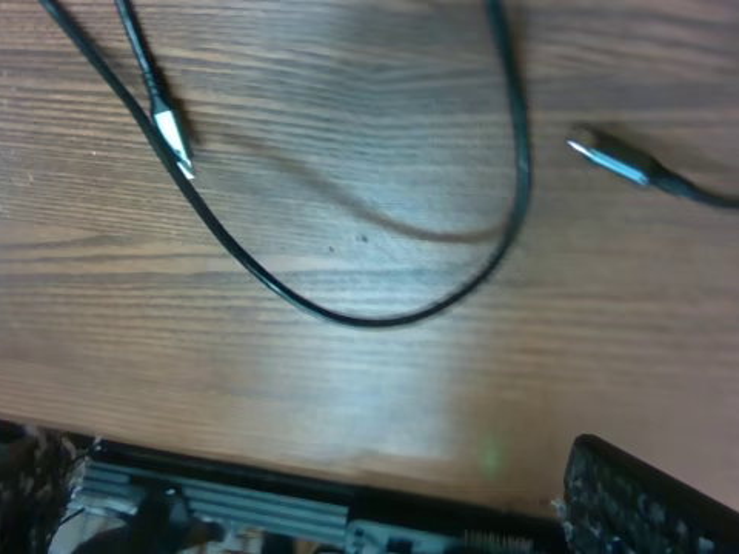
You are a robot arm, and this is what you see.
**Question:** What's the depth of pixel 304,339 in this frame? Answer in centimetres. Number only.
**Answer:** 27.6

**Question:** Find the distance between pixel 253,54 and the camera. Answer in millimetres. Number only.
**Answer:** 182

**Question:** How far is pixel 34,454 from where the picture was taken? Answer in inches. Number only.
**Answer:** 3.0

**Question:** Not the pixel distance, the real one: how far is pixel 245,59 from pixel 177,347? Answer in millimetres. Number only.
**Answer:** 180

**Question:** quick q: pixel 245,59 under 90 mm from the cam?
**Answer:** No.

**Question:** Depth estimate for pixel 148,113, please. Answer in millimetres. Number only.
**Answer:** 200

